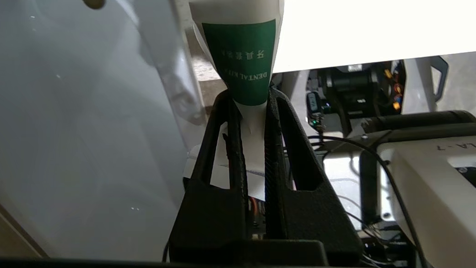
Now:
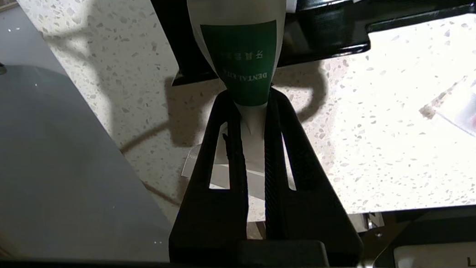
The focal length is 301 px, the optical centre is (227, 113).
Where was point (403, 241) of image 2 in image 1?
[386, 140]
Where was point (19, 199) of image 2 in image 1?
[7, 136]
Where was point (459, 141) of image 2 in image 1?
out of view
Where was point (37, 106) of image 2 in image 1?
[35, 48]
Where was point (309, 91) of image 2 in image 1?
out of view
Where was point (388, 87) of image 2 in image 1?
out of view
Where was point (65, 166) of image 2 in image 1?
[54, 114]
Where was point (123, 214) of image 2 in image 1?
[105, 175]
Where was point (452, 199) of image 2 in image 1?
[435, 46]
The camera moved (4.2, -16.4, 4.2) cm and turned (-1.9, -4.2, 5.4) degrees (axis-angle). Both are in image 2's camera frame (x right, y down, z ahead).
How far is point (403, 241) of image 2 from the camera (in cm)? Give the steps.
In image 1: (386, 140)
Lens distortion: small
Without the rotation = (386, 140) rotated by (1.9, 4.2, -5.4) degrees = (417, 114)
Parallax in y = 114 - 241 = -127 px
Pixels from centre = 114 - 113 = 1 px
Depth = (focal length × move down - pixels from centre × move ahead) / parallax = (301 × (-16.4) - 1 × 4.2) / (-127) = (-4936.4 - 4.2) / (-127) = -4940.6 / (-127) = 38.9 cm
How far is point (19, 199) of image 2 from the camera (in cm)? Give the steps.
In image 1: (7, 136)
Lens distortion: small
Without the rotation = (7, 136) rotated by (1.9, 4.2, -5.4) degrees = (42, 144)
Parallax in y = 144 - 199 = -55 px
Pixels from centre = 144 - 113 = 31 px
Depth = (focal length × move down - pixels from centre × move ahead) / parallax = (301 × (-16.4) - 31 × 4.2) / (-55) = (-4936.4 - 130.2) / (-55) = -5066.6 / (-55) = 92.1 cm
